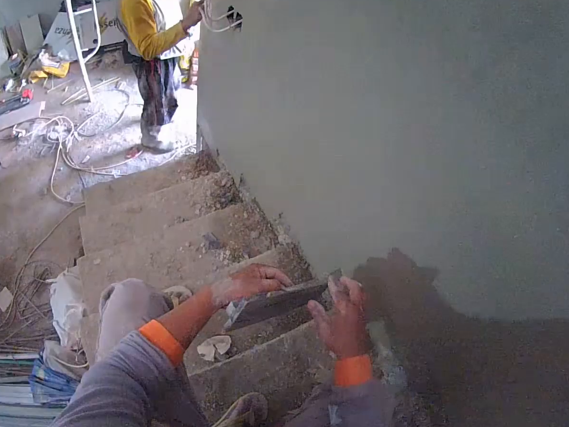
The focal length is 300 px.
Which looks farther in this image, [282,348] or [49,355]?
[49,355]

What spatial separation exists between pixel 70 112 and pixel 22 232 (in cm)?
112.0

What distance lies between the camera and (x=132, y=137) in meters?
1.925

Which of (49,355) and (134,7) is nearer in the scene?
(134,7)

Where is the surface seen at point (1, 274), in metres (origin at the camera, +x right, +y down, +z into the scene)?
(-1.790, 0.395, 1.191)

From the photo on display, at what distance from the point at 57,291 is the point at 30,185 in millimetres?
912

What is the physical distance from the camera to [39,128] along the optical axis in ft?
5.470

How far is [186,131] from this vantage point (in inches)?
82.20

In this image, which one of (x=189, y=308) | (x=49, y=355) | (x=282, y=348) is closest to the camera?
(x=189, y=308)

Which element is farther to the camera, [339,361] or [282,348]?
[282,348]

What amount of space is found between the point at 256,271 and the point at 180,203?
1020mm

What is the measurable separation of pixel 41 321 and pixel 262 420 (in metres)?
1.484

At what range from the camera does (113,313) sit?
0.419 meters

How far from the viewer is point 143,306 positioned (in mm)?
438

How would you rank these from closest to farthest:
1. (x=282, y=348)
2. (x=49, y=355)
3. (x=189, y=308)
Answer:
(x=189, y=308) → (x=282, y=348) → (x=49, y=355)

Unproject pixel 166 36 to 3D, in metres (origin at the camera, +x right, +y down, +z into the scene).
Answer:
(-0.478, -0.762, 1.013)

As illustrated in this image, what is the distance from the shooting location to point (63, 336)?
1049 mm

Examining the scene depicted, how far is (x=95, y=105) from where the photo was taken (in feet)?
6.430

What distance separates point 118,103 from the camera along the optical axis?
79.25 inches

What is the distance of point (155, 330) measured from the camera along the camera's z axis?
378mm

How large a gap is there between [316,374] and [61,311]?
1183mm

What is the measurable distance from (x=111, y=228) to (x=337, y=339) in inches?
46.93

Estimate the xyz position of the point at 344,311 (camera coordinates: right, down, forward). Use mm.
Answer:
(103, 162, 465)
